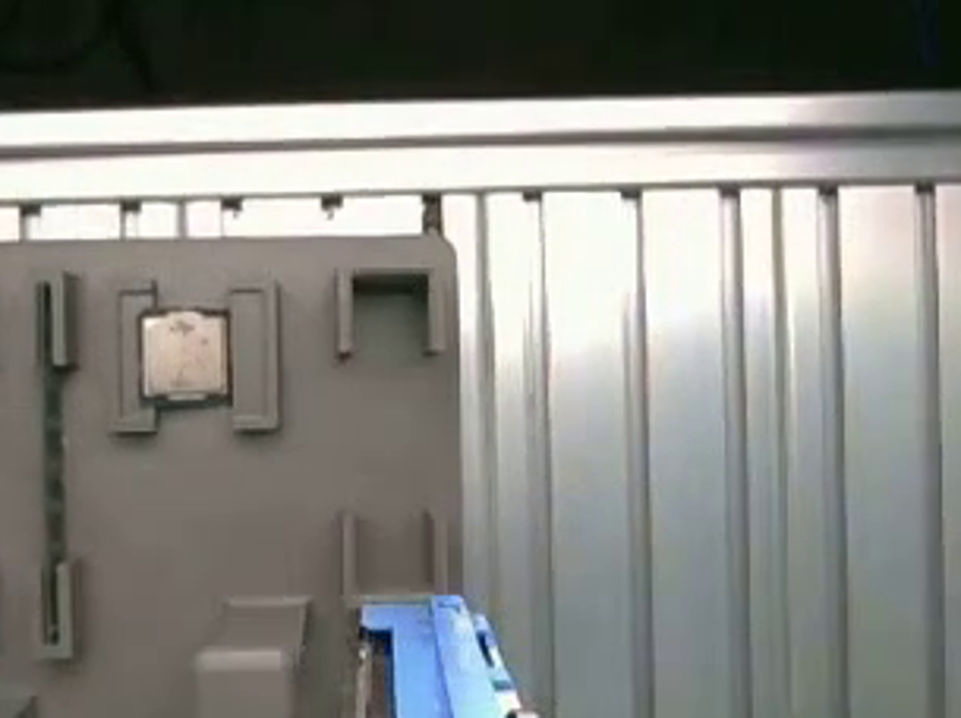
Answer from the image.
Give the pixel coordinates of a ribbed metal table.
(893, 581)
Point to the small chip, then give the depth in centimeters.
(187, 360), 47.7 centimeters
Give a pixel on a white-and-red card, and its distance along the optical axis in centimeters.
No white-and-red card in view
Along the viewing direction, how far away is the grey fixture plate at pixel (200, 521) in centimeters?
Roughly 48.7 centimeters
